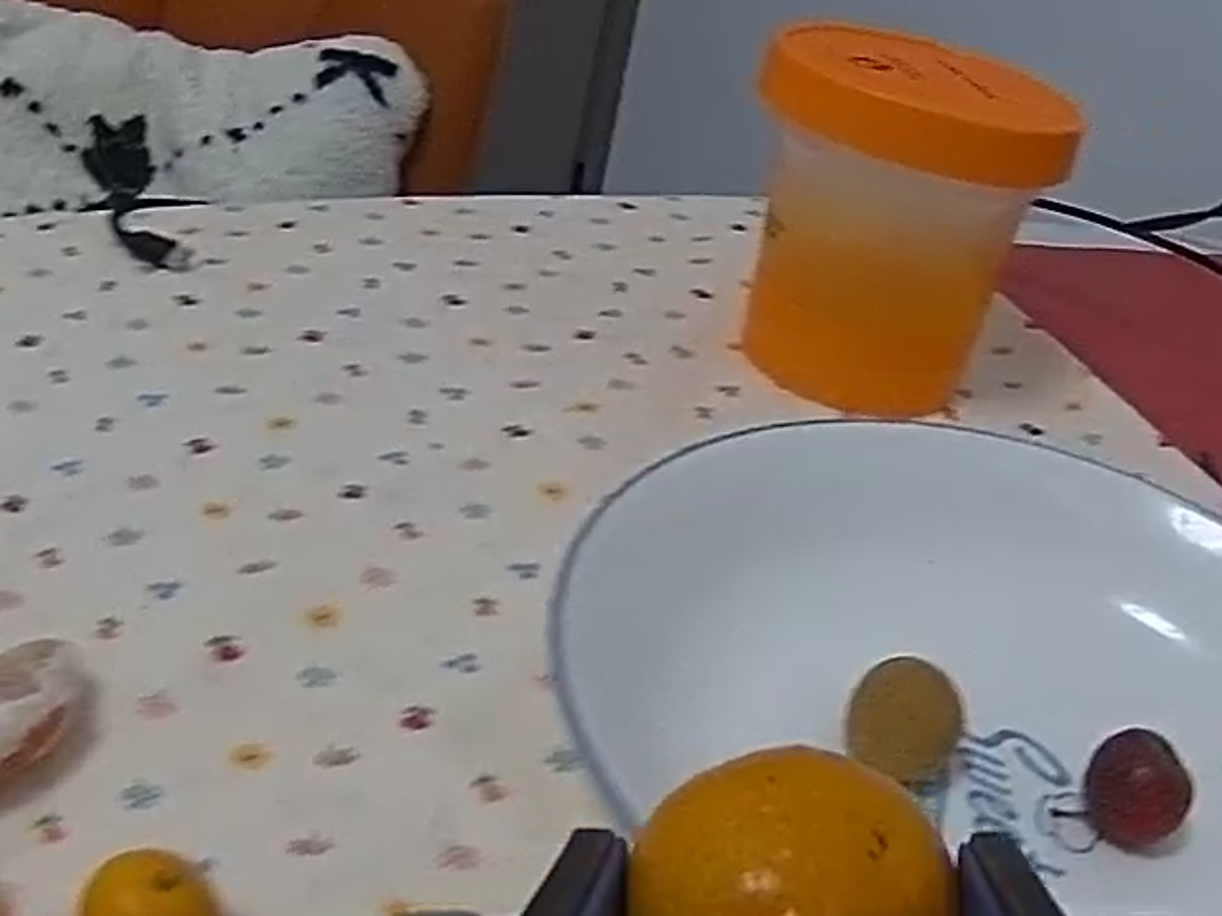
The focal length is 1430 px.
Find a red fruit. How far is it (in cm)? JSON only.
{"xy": [1136, 788], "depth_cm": 29.1}
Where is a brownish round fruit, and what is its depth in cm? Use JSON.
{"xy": [903, 718], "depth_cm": 29.1}
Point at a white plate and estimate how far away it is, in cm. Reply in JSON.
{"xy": [817, 534], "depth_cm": 34.3}
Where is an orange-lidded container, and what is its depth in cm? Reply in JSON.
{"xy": [894, 218], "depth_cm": 41.7}
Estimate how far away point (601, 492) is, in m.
0.377
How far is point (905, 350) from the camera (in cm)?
44.8
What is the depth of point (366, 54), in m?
0.762
